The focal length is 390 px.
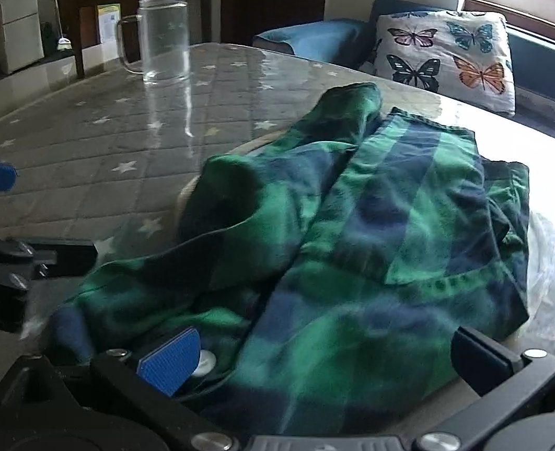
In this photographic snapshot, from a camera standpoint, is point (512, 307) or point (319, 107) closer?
point (512, 307)

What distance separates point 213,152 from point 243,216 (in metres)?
0.172

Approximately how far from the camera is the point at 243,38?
2.742 metres

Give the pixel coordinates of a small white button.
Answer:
[206, 362]

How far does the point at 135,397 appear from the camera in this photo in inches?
2.79

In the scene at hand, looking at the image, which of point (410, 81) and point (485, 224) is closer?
point (485, 224)

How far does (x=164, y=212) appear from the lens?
310 mm

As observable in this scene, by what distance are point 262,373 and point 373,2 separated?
87.45 inches

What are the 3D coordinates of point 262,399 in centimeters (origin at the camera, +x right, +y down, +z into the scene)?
(-0.7, 6.9, 14.5)

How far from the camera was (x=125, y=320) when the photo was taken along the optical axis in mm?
199

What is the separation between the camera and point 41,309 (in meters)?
0.227

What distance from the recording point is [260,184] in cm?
23.9

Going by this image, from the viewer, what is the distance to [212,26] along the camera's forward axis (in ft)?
8.789

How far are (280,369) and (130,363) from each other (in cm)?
8.5

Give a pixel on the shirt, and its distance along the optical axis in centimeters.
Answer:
(356, 250), 23.1 centimeters

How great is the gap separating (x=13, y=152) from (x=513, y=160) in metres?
0.621

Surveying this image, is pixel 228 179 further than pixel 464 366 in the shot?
Yes

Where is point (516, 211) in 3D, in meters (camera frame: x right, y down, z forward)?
(0.215, -0.014, 0.306)

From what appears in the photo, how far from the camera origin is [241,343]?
191 millimetres
